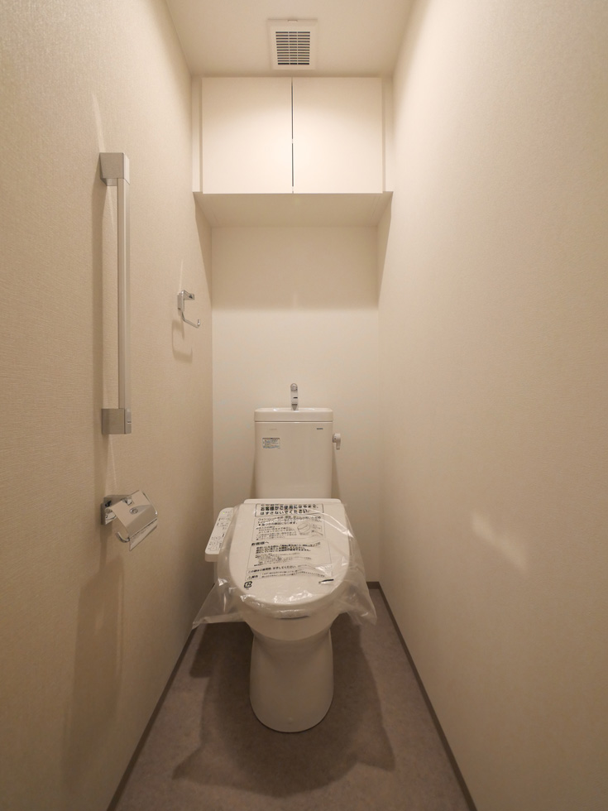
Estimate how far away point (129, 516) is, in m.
0.699
